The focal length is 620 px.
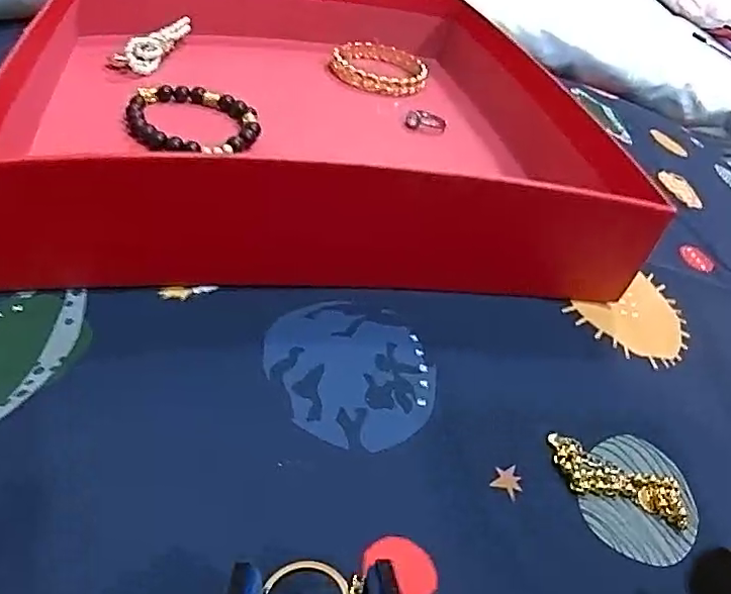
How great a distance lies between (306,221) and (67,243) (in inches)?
2.81

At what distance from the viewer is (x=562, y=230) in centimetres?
20.8

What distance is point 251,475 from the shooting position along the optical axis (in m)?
0.15

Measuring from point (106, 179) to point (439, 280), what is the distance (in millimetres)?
114

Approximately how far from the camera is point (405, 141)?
30.0cm

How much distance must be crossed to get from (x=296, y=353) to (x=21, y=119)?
0.507 ft

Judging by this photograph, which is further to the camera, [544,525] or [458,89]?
[458,89]

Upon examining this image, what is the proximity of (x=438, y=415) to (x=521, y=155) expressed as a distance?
0.592 feet

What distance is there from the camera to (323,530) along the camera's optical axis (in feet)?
0.48

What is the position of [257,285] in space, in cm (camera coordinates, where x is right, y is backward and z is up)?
(-3.5, -20.0, 0.4)

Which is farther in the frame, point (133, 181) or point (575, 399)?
point (575, 399)

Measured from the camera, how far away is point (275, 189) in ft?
0.57

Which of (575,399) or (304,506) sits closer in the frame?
(304,506)

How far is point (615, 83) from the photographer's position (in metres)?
0.47

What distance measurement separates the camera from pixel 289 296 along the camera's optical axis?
19.9 centimetres

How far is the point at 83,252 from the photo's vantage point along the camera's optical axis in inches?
6.79

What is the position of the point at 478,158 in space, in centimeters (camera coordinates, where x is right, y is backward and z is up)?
(5.7, -30.7, 7.1)

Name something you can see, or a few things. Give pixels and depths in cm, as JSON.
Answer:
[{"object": "red tray", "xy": [310, 237], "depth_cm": 18.9}]
